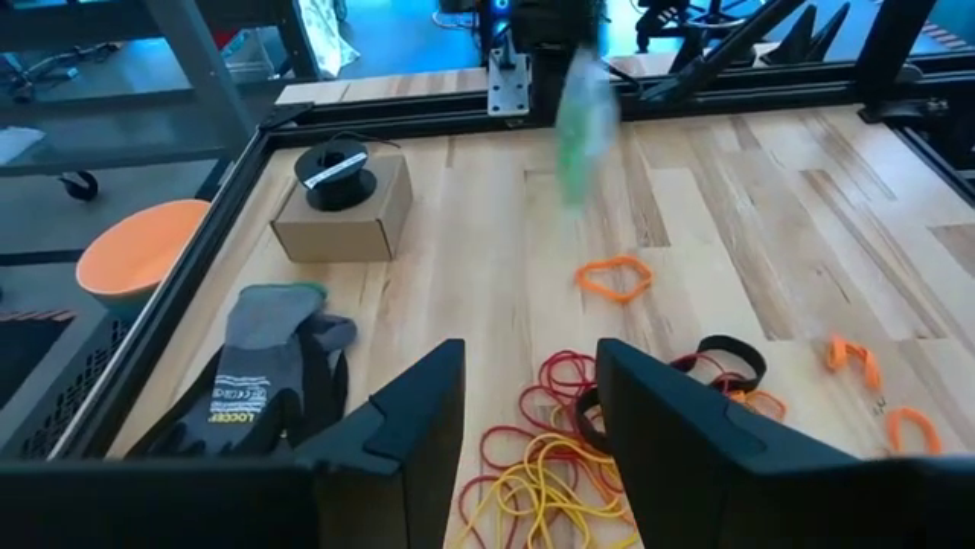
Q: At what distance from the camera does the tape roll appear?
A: 17.5 inches
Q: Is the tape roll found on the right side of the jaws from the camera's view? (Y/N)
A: N
